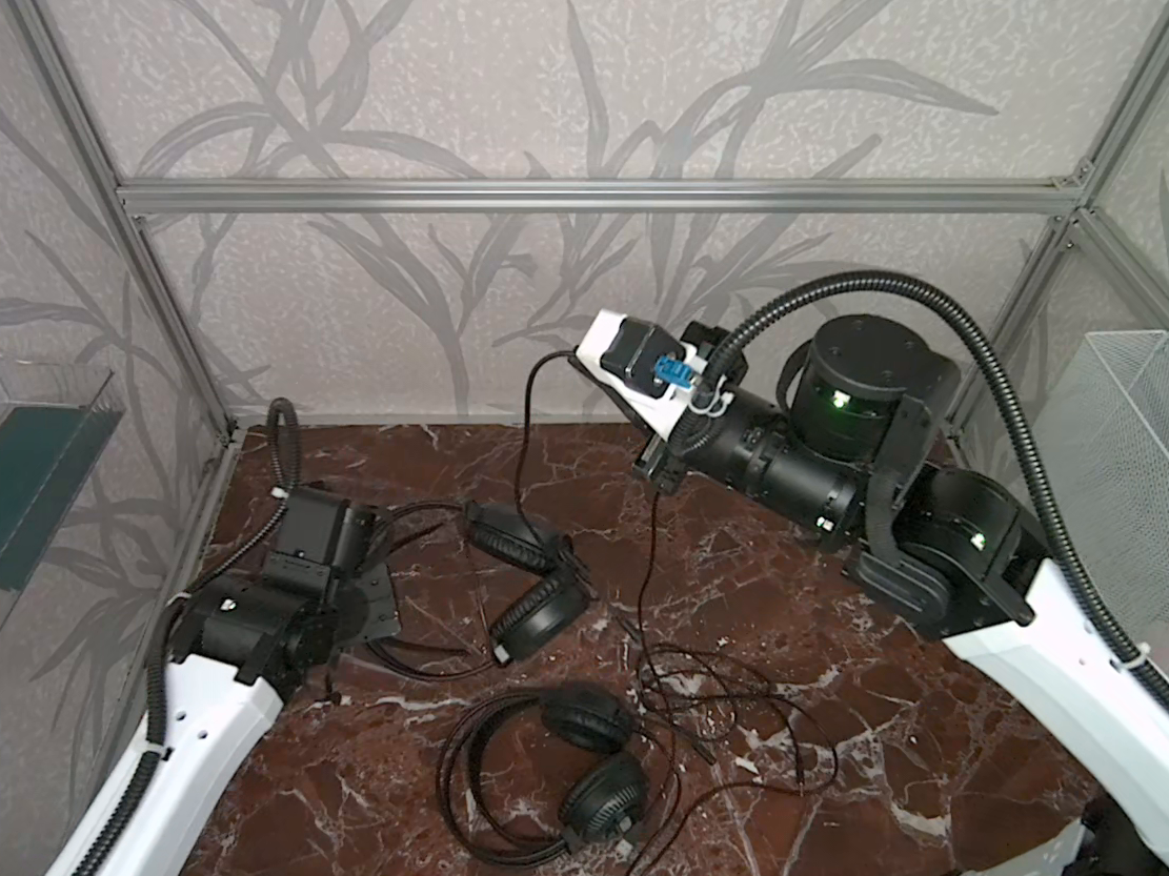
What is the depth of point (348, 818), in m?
0.85
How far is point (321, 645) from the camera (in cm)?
53.0
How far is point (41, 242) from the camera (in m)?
0.86
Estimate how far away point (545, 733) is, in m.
0.91
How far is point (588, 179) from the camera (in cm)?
97.1
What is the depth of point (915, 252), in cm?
106.8
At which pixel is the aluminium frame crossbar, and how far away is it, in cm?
(141, 200), 95.6 cm
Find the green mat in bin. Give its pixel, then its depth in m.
(19, 505), 0.655 m
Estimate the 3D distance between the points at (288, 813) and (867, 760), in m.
0.66
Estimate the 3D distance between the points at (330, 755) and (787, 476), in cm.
68.2
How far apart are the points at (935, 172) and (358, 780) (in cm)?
101.5
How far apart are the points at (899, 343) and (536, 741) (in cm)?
67.0
